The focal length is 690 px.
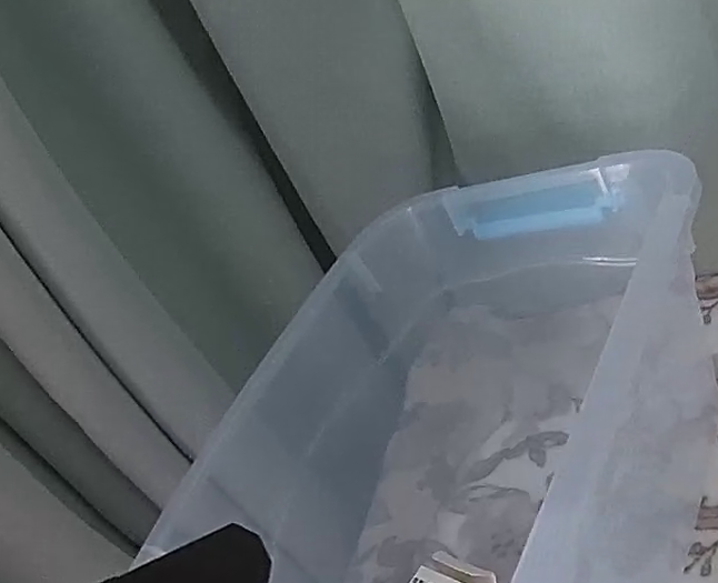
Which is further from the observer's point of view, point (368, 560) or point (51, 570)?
point (368, 560)

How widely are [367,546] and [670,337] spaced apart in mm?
262

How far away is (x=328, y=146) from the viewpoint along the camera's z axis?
49.8 centimetres

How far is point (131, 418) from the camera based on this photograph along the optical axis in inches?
14.85

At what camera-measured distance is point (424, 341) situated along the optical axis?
431 millimetres

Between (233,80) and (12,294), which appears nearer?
(12,294)

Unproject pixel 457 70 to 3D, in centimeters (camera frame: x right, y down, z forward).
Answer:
(5.5, -14.4, 42.5)

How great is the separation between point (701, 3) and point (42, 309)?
1.264 feet

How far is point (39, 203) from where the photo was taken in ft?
1.12

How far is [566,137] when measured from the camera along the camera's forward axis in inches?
16.25

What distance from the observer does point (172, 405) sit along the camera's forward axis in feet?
1.30

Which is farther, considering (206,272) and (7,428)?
(206,272)

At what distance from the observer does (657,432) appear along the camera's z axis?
26.0cm

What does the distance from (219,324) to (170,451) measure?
0.13 m

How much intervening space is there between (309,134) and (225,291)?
12.7 centimetres

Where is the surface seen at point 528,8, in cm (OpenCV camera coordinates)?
(8.3, -16.4, 35.8)

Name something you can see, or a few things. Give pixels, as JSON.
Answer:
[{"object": "clear container", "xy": [621, 458]}]

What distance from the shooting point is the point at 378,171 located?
0.51m
